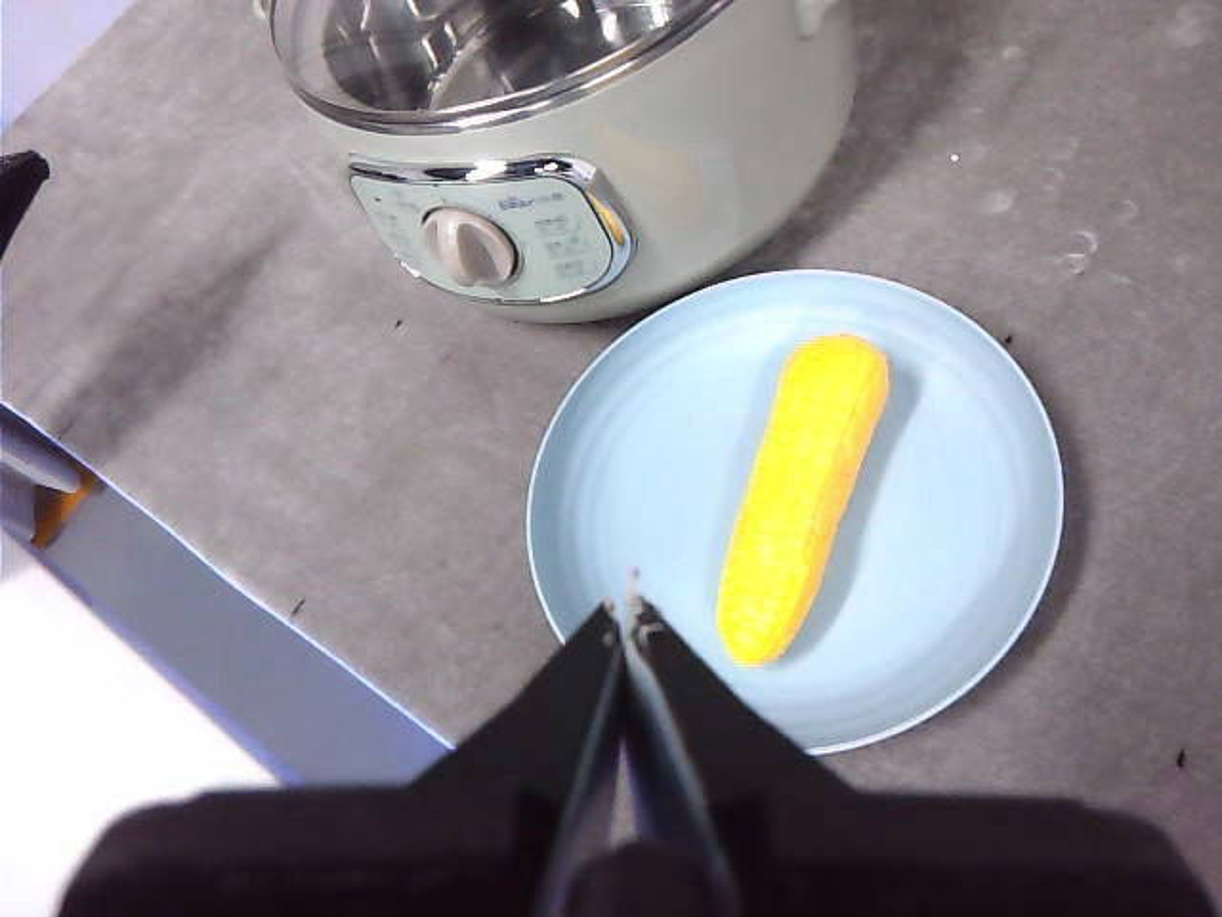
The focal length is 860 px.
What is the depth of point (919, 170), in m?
0.408
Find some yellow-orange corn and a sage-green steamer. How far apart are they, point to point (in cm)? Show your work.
Yellow-orange corn: pixel (802, 490), depth ≈ 30.7 cm
Sage-green steamer: pixel (575, 134), depth ≈ 31.0 cm
Difference across the image ≈ 15.1 cm
Depth difference = 31.0 - 30.7 = 0.3 cm
Total distance = sqrt(difference across the image^2 + depth difference^2) = sqrt(15.1^2 + 0.3^2) = 15.1 cm
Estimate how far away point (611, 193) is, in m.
0.329
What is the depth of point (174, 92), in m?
0.649
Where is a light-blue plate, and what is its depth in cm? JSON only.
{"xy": [974, 480], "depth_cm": 32.6}
